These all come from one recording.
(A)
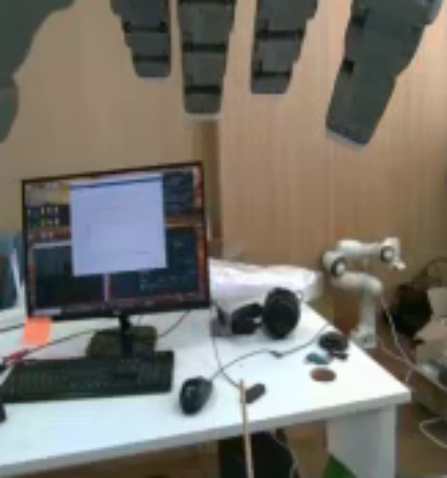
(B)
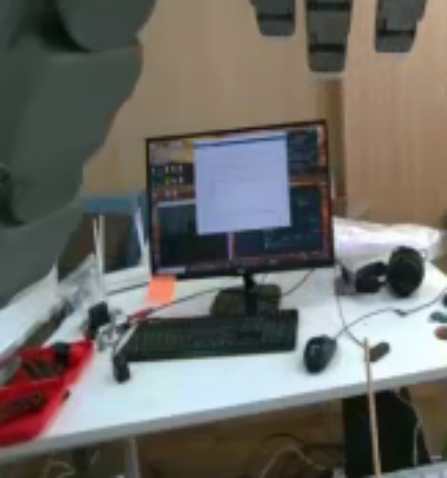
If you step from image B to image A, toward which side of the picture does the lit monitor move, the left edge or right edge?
Left edge
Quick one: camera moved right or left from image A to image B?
Left
